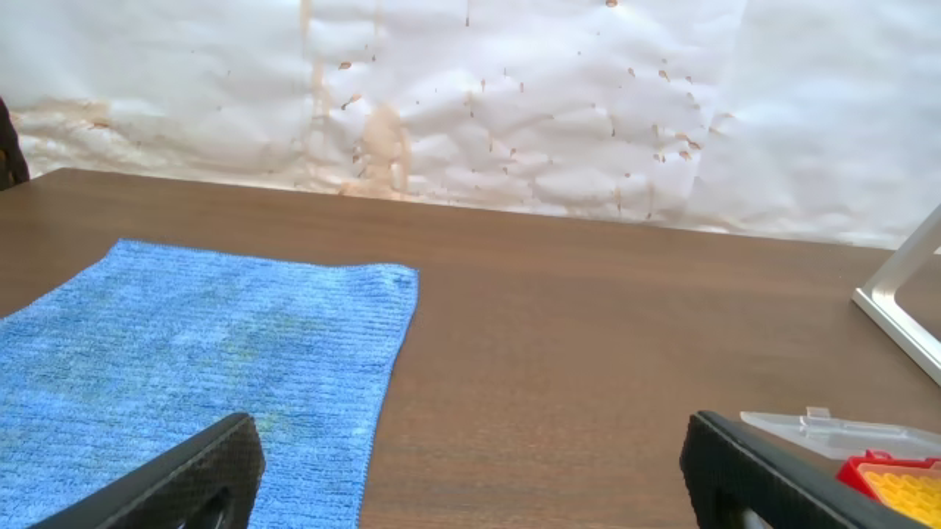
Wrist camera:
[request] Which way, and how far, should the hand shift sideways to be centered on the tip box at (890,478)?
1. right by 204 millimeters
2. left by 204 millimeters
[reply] 1
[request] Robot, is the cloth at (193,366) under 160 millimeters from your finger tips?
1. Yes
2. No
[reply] 2
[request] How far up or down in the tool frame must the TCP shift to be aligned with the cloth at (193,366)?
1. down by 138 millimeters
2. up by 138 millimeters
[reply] 1
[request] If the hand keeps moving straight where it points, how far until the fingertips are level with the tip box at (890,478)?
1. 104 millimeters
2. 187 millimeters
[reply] 1
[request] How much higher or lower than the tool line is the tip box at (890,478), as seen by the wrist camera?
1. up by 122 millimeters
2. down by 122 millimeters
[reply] 2
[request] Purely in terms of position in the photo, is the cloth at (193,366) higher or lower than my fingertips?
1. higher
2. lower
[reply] 1
